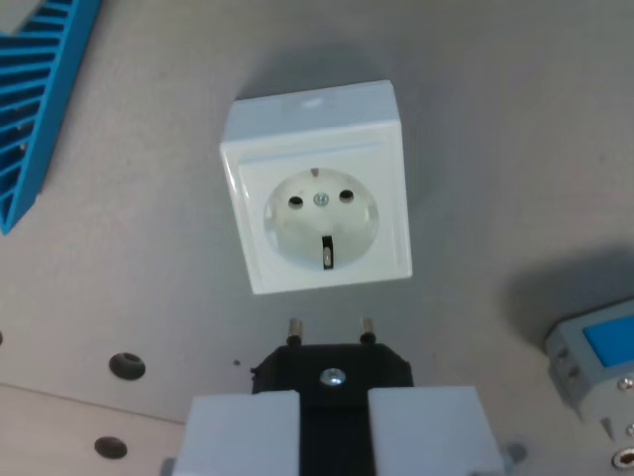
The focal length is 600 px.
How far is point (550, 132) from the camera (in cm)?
24.7
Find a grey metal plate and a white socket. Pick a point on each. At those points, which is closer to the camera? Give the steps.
Grey metal plate: pixel (124, 260), depth ≈ 27.5 cm
White socket: pixel (313, 158), depth ≈ 19.7 cm
Compare the depths: 19.7 < 27.5
Answer: white socket
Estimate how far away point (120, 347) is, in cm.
30.0
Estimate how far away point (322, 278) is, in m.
0.222
